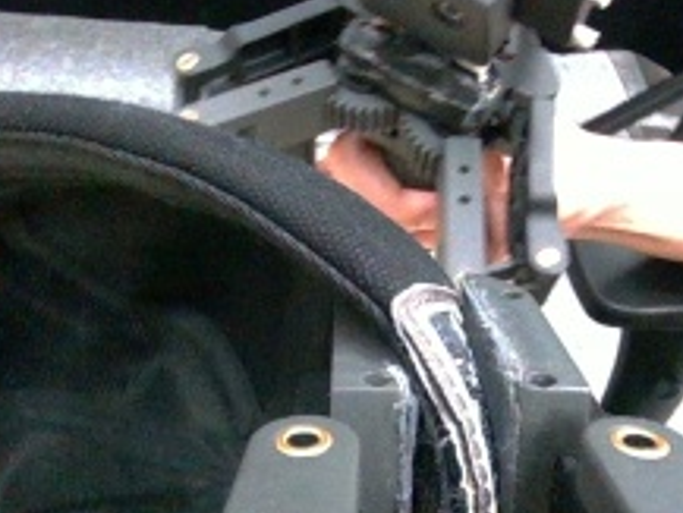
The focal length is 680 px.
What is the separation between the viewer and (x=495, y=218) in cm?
19.7

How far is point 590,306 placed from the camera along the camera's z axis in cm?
38.2

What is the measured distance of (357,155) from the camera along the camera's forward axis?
23.5 cm

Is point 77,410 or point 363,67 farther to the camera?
point 363,67

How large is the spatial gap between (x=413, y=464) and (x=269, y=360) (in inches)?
3.37

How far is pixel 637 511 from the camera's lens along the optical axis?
0.058 metres

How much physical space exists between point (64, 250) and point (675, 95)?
4.668 feet

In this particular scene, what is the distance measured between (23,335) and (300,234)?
0.109 meters

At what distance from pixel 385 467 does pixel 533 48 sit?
16.7 centimetres

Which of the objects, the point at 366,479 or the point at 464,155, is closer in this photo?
the point at 366,479

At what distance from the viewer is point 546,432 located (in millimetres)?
76

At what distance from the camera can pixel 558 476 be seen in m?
0.075

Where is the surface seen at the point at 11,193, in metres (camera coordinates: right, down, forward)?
(-0.062, -0.012, 0.131)

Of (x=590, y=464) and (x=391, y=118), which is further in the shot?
(x=391, y=118)

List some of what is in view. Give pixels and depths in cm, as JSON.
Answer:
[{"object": "black woven-fabric cap", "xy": [80, 354], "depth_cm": 16.9}]

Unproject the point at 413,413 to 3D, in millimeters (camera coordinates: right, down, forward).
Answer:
(9, 18, 79)

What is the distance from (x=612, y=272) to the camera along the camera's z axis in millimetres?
387

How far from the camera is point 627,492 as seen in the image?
2.40 inches
